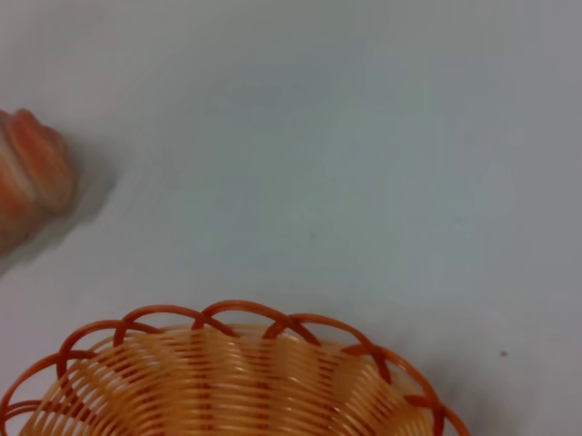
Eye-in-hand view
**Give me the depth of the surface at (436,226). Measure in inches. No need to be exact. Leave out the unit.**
10

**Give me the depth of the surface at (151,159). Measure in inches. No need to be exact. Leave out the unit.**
11

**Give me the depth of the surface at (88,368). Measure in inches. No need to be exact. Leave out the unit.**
9

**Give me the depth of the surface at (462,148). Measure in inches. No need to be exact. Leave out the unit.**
10

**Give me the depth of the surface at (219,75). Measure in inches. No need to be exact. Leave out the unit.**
12

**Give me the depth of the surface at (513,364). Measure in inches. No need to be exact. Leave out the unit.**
9

